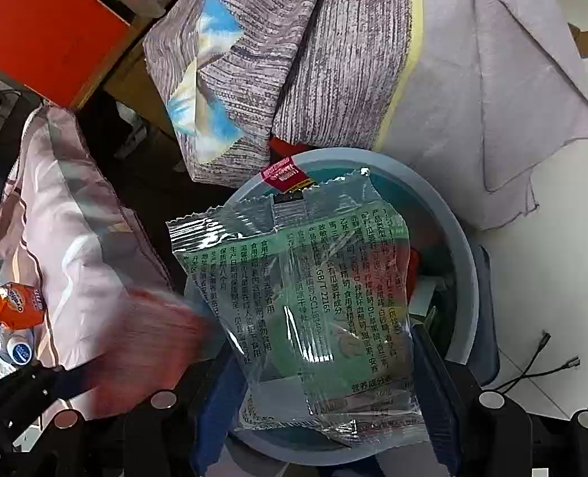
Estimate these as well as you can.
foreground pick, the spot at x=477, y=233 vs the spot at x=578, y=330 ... the spot at x=578, y=330
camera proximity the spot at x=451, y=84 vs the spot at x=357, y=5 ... the spot at x=357, y=5
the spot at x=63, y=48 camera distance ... 45.7 centimetres
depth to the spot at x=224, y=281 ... 10.7 centimetres
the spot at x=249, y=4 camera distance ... 25.2 centimetres
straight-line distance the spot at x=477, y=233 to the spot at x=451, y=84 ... 38.3 centimetres
